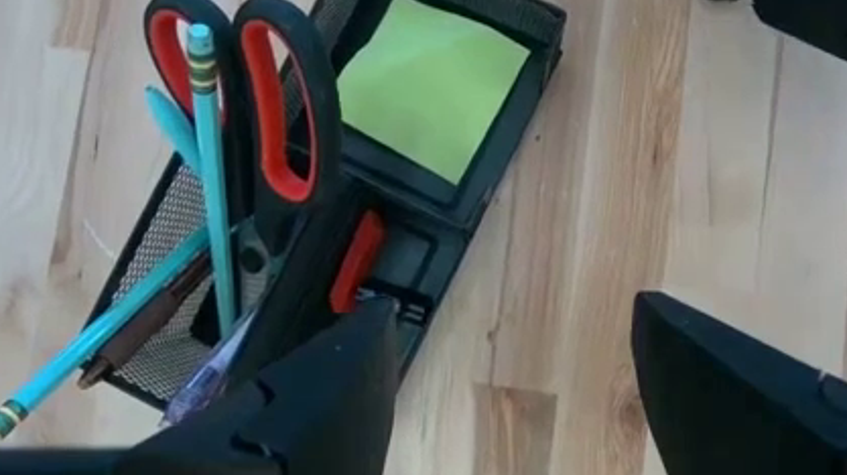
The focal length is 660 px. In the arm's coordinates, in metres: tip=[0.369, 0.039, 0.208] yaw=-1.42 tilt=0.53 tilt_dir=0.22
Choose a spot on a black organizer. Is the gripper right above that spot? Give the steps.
Black organizer: at (427, 208)
Where the gripper would land: (500, 330)
Error right in the picture ≈ -0.032 m
Error up in the picture ≈ 0.055 m
Picture right, in the arm's axes = (cos(yaw), sin(yaw)) = (cos(-1.42), sin(-1.42)) = (0.150, -0.989)
Picture up, in the arm's axes = (-sin(yaw), cos(yaw)) = (0.989, 0.150)
Move = error right × picture right + error up × picture up = -0.032 × (0.150, -0.989) + 0.055 × (0.989, 0.150) = (0.050, 0.040) m
Goal = tip + move = (0.369, 0.039) + (0.050, 0.040) = (0.419, 0.079) m
Length of the move = √(0.050² + 0.040²) = 0.064 m
Lined up (within 0.02 m)? 0.064 ≥ 0.02, so no
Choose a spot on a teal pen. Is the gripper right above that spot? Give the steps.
Teal pen: at (171, 118)
Where the gripper would land: (500, 330)
Error right in the picture ≈ -0.109 m
Error up in the picture ≈ 0.069 m
Picture right, in the arm's axes = (cos(yaw), sin(yaw)) = (cos(-1.42), sin(-1.42)) = (0.150, -0.989)
Picture up, in the arm's axes = (-sin(yaw), cos(yaw)) = (0.989, 0.150)
Move = error right × picture right + error up × picture up = -0.109 × (0.150, -0.989) + 0.069 × (0.989, 0.150) = (0.052, 0.118) m
Goal = tip + move = (0.369, 0.039) + (0.052, 0.118) = (0.421, 0.157) m
Length of the move = √(0.052² + 0.118²) = 0.129 m
Lined up (within 0.02 m)? 0.129 ≥ 0.02, so no
